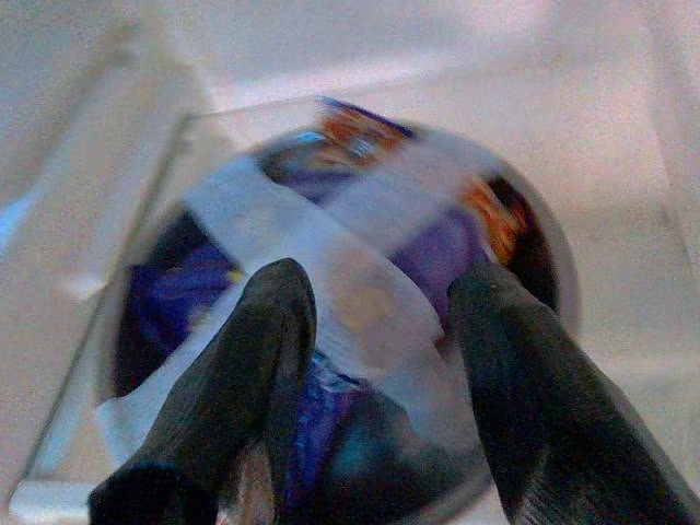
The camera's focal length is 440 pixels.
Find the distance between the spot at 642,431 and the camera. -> 2.4 in
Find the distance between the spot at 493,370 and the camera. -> 3.0 in
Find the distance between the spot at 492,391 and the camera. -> 3.0 in
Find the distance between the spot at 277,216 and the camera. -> 6.8 in
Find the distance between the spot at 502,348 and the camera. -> 2.9 in
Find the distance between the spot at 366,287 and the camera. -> 5.2 in
